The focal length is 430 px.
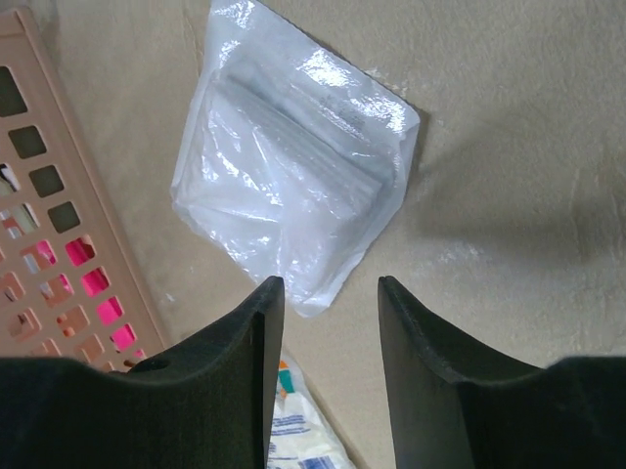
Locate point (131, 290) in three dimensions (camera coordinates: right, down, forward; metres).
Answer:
(-0.112, 0.035, 0.268)

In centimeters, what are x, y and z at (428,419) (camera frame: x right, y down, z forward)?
(1.9, 3.1, 6.9)

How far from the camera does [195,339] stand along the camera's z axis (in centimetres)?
9.2

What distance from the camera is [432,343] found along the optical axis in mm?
86

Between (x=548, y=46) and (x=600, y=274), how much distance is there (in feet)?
0.238

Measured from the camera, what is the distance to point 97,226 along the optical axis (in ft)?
0.812

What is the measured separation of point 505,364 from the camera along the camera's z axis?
72 mm

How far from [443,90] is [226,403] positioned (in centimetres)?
11.0

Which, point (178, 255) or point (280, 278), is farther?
point (178, 255)

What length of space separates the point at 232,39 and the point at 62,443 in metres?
0.148

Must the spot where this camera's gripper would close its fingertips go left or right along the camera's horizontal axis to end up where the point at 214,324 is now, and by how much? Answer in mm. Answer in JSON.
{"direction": "left", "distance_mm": 30}

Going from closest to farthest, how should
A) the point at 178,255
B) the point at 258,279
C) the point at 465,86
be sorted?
the point at 465,86 → the point at 258,279 → the point at 178,255

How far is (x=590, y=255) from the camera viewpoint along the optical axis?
0.427ft

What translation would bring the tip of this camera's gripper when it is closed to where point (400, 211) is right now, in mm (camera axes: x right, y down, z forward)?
(27, -26, 9)

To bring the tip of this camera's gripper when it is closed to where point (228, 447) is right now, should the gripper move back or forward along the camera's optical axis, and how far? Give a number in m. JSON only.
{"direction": "back", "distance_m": 0.078}

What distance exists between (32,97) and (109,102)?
0.038 m

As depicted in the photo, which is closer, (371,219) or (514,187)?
(514,187)

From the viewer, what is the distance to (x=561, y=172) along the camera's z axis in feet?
0.407

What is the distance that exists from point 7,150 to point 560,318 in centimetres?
25.2

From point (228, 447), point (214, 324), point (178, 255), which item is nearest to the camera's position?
point (228, 447)

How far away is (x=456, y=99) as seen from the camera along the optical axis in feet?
0.429

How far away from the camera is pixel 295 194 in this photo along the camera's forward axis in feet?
0.521

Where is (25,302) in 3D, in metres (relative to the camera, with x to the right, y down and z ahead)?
(-0.144, 0.034, 0.219)

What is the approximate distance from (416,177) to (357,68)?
1.65 inches

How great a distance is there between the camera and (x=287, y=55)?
150 millimetres

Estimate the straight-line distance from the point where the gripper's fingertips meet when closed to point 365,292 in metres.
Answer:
0.041

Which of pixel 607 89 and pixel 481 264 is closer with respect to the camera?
pixel 607 89
